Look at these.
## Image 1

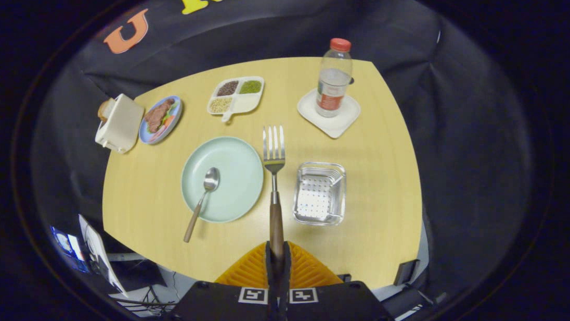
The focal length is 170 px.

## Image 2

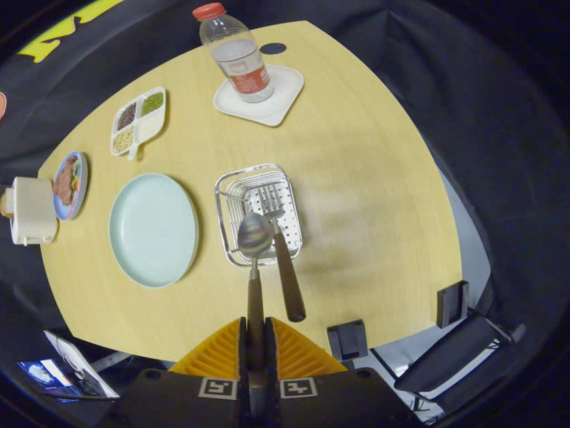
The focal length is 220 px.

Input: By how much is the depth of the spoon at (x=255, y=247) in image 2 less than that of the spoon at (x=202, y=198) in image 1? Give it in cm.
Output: 15.1 centimeters
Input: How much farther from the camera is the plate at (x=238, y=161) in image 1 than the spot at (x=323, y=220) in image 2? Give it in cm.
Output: 7.3 centimeters
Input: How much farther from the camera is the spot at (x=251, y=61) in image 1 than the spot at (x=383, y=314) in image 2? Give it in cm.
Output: 27.3 centimeters
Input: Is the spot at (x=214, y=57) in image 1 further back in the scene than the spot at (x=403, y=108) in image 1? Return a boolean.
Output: False
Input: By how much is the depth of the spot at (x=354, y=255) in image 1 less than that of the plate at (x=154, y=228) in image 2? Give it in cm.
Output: 6.2 centimeters
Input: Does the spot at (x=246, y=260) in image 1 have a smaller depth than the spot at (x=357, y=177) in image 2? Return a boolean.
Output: True
